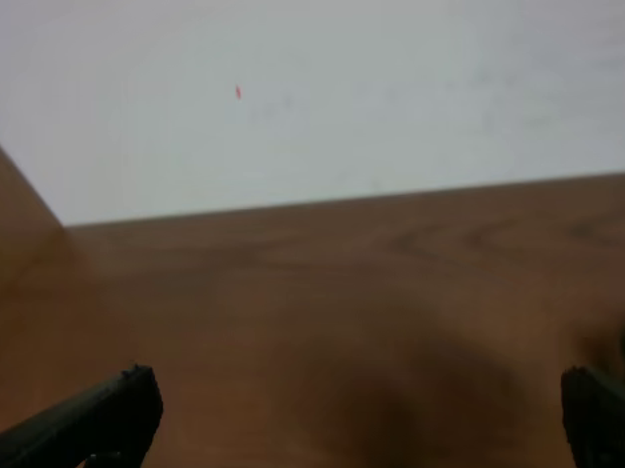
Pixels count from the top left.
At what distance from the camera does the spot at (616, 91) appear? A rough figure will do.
Roughly 44 centimeters.
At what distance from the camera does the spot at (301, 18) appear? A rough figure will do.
Roughly 45 centimeters.
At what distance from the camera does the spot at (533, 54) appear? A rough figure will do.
Roughly 43 centimeters.
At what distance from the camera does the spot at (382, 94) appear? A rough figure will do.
Roughly 48 centimeters.
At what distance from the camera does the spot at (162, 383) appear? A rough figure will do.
Roughly 43 centimeters.
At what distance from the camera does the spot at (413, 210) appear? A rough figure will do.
Roughly 54 centimeters.
